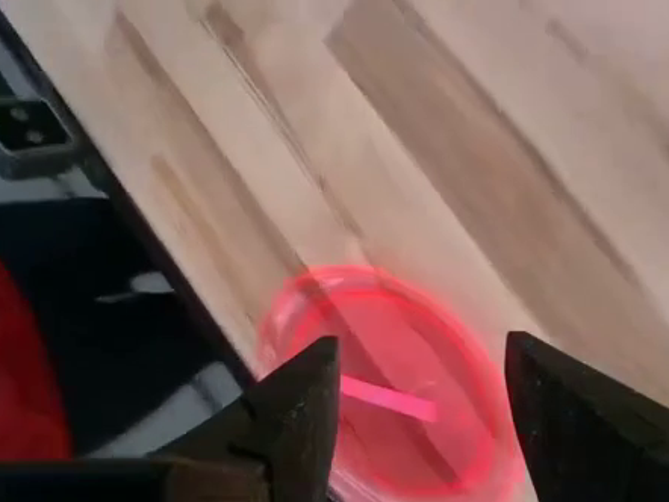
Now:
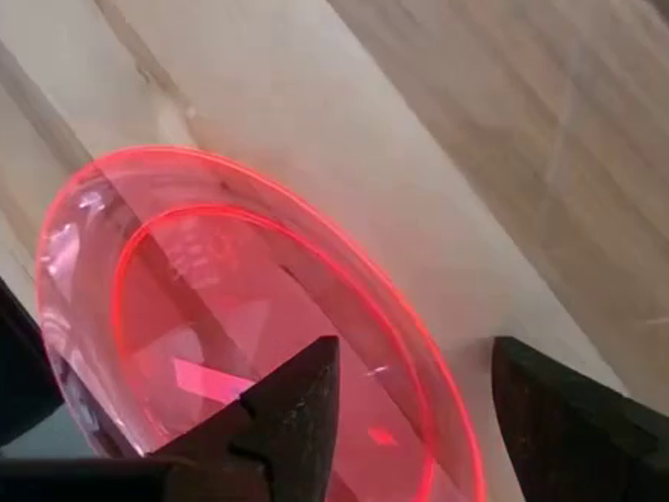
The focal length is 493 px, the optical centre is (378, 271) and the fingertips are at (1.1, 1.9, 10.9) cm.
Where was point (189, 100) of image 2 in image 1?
[366, 238]
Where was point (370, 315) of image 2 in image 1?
[457, 348]
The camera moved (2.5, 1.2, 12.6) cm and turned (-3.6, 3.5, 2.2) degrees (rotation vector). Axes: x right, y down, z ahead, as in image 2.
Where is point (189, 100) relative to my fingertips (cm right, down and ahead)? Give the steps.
In image 1: (366, 238)
Lens distortion: small
With the camera's turn undone = (366, 238) rotated by (3.6, -3.5, -2.2) degrees = (334, 208)
Shift in x = 334 - 189 = 145 px
Pixels from centre = 334 - 378 = -44 px
Depth = (focal length * move right - pixels from centre * move ahead) / shift = (493 * 2.5 - (-44) * 12.6) / 145 = (1232.5 - (-554.4)) / 145 = 1786.9 / 145 = 12.3 cm
Right of the camera = (x - centre x) * depth / focal length = (189 - 378) * 12.3 / 493 = -4.7 cm
Down from the camera = (y - centre y) * depth / focal length = (100 - 271) * 12.3 / 493 = -4.3 cm
From the fingertips = (right, down, depth) - fingertips = (-4.7, -4.3, 12.3) - (1.1, 1.9, 10.9) = (-5.8, -6.2, 1.4) cm
Would closing now pinch that exact spot? no
